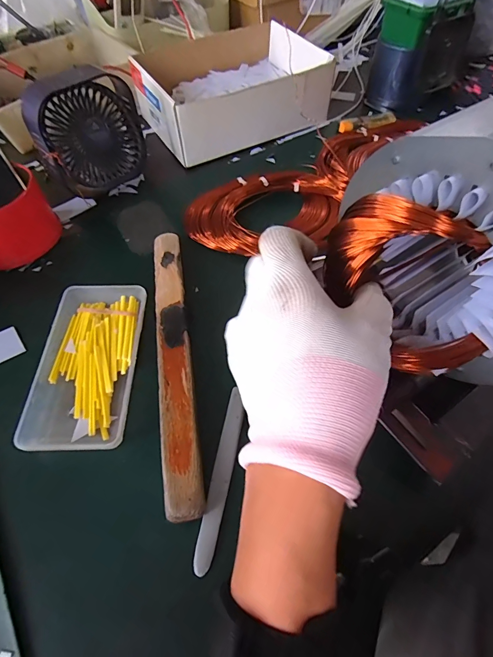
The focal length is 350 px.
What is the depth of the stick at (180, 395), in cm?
30.6
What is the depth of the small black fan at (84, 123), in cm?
41.0
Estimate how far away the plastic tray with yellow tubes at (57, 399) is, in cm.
30.7
